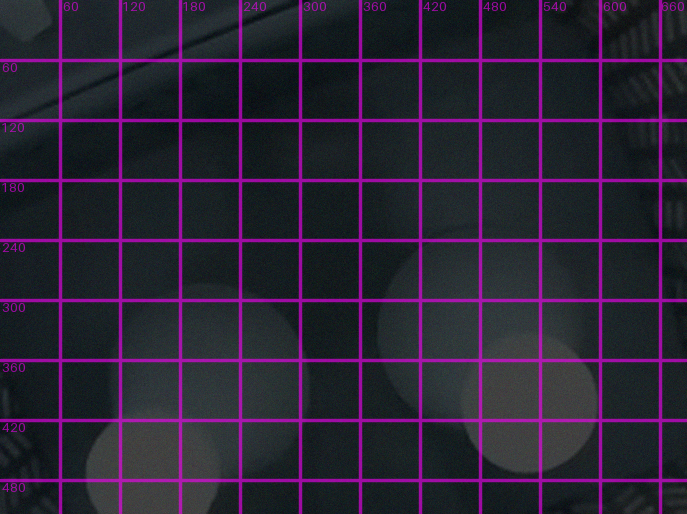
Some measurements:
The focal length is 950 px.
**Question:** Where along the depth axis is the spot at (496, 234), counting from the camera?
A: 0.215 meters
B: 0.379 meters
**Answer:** B

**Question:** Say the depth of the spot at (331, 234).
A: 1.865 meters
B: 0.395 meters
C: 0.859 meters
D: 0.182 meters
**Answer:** B

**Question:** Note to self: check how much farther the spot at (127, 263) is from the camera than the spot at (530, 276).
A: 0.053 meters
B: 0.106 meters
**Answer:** A

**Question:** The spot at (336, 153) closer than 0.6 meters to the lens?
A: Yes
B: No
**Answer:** A

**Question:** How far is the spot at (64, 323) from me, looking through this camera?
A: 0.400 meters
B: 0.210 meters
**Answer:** A

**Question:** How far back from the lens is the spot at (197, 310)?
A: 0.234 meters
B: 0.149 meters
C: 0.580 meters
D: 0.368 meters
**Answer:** D

